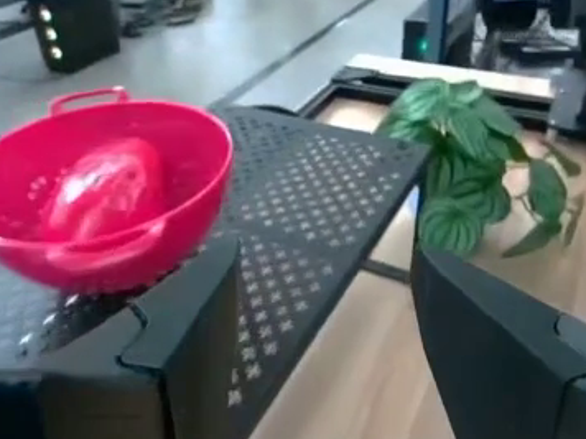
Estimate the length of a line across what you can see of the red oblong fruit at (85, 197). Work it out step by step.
Real size ≈ 7.0 cm
Endpoints: (40, 214), (162, 169)
Size in pixels = √((162 - 40)² + (214 - 169)²) = 130 px
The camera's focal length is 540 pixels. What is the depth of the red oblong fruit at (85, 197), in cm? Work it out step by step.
Distance = focal length · real size / size in pixels = 540 · 7.0 / 130 = 29.1 cm
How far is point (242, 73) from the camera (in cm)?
346.2
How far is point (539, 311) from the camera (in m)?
0.075
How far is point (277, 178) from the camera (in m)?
0.410
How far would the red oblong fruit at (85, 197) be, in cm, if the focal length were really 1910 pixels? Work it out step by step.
Distance = focal length · real size / size in pixels = 1910 · 7.0 / 130 = 102.8 cm
